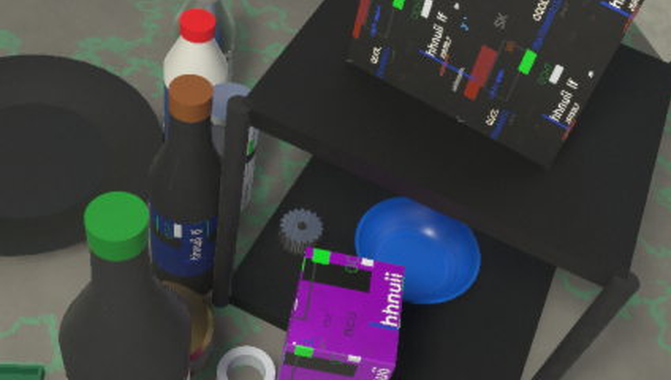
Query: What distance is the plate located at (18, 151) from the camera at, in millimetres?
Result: 777 millimetres.
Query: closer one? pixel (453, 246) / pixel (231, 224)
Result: Pixel (231, 224).
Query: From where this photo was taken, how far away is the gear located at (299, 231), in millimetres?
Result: 731 millimetres.
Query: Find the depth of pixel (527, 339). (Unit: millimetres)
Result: 721 millimetres.
